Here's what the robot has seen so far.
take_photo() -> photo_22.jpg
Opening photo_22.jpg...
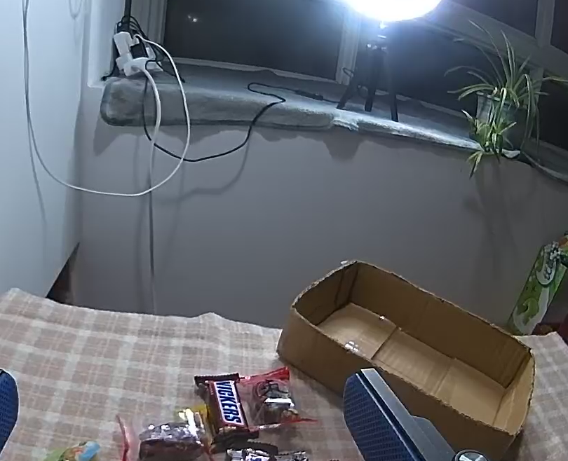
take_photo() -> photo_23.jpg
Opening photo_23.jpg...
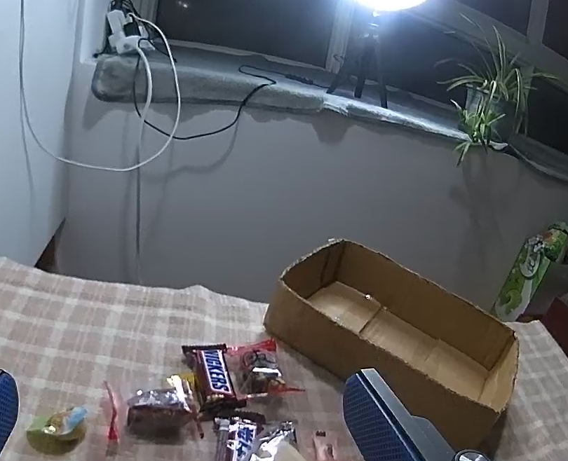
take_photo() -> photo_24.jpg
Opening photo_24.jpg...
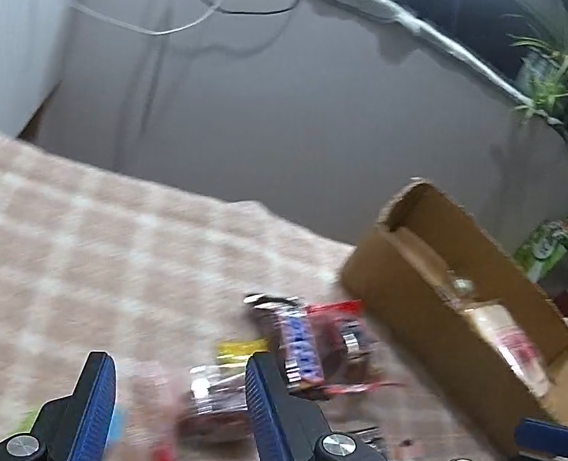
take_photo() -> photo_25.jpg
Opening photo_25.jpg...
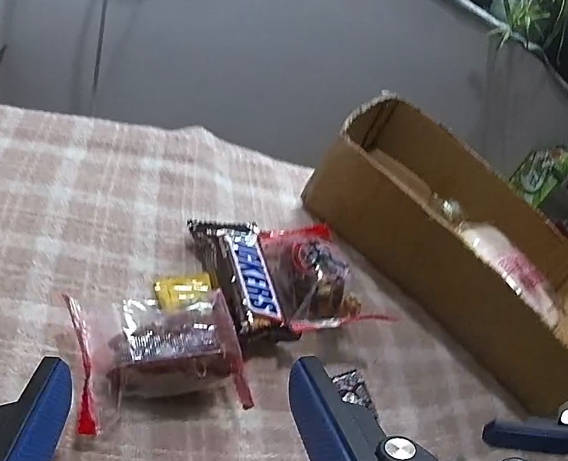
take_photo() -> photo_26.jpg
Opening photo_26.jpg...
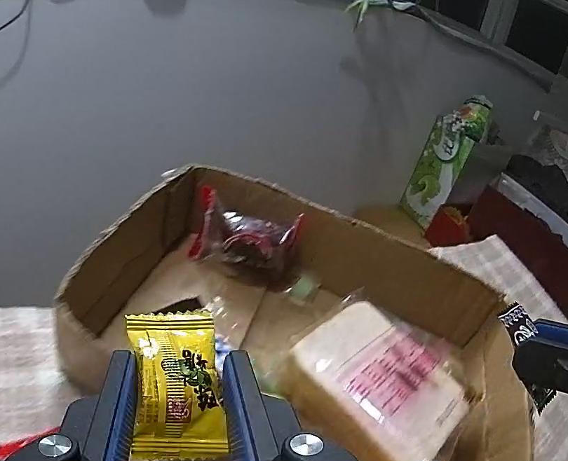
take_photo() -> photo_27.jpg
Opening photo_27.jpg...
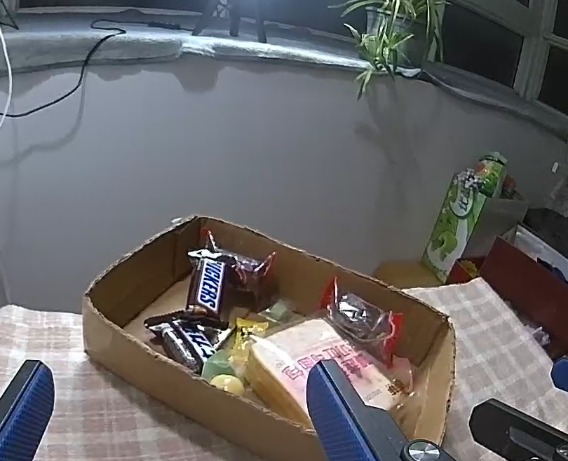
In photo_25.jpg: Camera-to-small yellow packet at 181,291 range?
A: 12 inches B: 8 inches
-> B
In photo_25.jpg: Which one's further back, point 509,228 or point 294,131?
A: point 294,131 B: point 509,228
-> A
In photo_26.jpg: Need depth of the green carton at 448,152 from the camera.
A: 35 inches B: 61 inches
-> A
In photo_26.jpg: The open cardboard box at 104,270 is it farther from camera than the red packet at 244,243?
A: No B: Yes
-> A
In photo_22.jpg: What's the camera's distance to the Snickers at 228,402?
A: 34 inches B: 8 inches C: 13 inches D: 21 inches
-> C
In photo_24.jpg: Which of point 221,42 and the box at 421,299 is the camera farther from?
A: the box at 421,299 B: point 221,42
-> B
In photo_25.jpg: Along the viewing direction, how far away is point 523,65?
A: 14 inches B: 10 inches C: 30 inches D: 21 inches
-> C
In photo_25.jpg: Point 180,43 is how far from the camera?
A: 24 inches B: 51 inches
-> A
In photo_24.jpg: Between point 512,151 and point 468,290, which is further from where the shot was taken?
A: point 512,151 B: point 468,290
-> A
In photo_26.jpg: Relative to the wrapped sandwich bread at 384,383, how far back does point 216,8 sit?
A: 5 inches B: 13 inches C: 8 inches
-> B
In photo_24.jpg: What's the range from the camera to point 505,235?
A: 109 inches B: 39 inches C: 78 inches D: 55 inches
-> B
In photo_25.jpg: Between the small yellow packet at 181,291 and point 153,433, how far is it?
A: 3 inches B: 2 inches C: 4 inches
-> A
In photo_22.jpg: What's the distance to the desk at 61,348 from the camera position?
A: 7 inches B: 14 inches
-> B
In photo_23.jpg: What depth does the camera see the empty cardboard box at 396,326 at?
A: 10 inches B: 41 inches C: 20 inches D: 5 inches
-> C
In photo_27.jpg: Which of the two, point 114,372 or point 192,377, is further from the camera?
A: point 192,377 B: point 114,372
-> B
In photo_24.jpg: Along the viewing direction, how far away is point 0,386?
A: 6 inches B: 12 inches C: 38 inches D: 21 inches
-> A
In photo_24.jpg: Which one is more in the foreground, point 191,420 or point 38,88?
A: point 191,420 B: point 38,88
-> A
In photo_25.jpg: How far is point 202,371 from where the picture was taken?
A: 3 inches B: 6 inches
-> B
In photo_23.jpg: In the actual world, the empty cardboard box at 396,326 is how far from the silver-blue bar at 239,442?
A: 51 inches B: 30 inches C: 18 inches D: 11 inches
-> D
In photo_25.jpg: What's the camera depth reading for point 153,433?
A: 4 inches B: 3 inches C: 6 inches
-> C
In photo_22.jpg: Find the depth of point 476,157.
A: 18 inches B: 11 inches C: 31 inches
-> C
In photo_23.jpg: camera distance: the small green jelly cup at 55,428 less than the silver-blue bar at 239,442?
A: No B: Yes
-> B
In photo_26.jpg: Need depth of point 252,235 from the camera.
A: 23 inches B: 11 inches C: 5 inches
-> B
